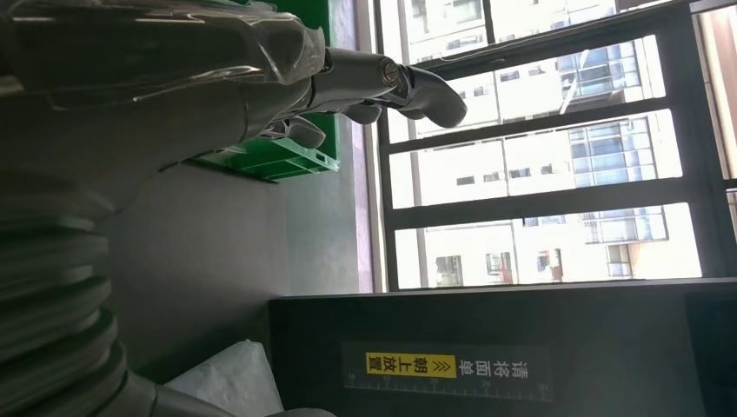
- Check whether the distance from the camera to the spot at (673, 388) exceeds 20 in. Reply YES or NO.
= NO
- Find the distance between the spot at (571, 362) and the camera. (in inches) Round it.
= 11
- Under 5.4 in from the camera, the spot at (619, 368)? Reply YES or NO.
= NO
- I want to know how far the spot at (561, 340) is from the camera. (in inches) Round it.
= 11
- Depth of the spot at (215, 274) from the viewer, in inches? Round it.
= 14
